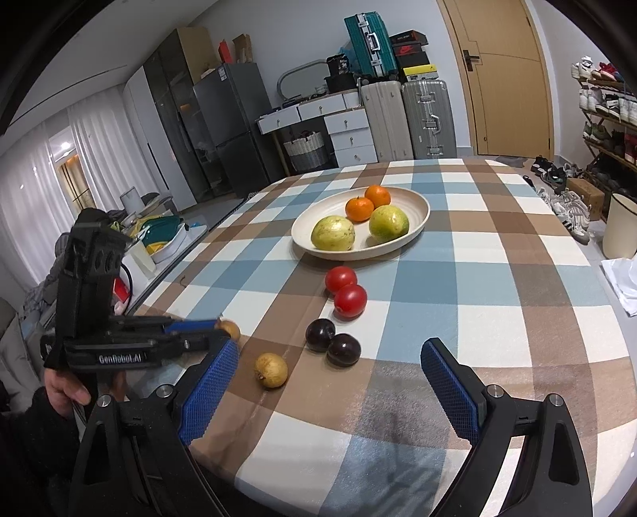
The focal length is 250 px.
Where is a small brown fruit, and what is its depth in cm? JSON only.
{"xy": [270, 367], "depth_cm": 17.6}
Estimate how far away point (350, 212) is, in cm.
34.7
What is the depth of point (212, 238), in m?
0.50
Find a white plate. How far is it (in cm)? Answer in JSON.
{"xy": [410, 201], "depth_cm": 35.2}
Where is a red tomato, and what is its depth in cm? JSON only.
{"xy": [350, 300], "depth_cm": 21.3}
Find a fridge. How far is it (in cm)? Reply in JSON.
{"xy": [233, 99], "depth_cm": 169.0}
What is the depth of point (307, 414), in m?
0.16
